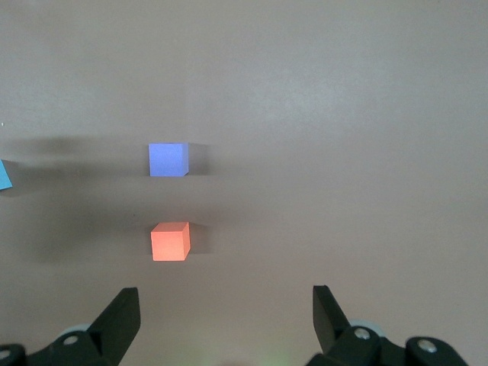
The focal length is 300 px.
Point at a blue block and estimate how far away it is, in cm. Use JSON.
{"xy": [168, 158], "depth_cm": 53.6}
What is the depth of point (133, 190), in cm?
61.0
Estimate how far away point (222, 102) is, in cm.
57.2
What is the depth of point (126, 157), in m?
0.597
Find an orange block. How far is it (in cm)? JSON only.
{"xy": [170, 236], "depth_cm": 56.5}
